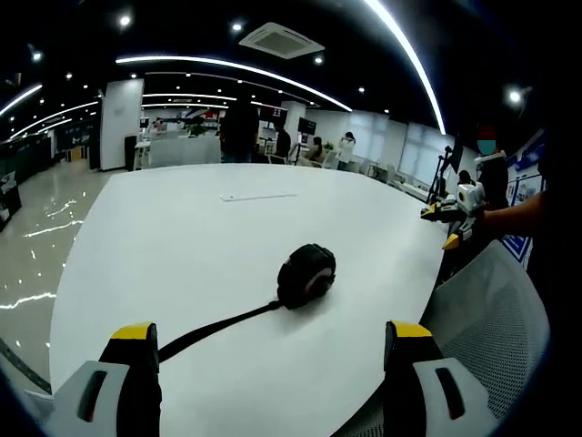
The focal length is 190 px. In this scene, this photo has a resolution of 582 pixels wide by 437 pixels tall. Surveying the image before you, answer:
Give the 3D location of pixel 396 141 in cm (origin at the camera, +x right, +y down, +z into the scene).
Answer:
(369.1, -287.2, 488.9)

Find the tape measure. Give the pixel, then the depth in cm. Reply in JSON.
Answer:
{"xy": [307, 272], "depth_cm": 23.5}

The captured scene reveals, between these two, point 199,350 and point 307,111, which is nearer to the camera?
point 199,350

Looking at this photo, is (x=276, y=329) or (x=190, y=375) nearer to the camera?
(x=190, y=375)

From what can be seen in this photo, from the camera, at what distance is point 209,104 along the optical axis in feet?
18.729

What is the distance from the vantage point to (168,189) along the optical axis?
591mm

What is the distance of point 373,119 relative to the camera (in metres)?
5.297

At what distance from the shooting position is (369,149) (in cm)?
569.3

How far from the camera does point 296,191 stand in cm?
78.8

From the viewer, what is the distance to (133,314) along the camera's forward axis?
0.186 m

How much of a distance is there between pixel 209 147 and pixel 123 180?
618 millimetres

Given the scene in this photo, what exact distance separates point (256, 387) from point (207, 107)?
7846 mm

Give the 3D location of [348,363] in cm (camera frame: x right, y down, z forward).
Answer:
(8.5, 16.5, 18.9)

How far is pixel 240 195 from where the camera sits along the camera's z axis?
639 mm

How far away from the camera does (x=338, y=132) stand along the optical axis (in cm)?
644.3

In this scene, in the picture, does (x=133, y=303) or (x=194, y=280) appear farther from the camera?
(x=194, y=280)

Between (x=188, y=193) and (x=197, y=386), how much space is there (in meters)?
0.572

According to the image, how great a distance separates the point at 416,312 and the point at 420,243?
0.392 metres
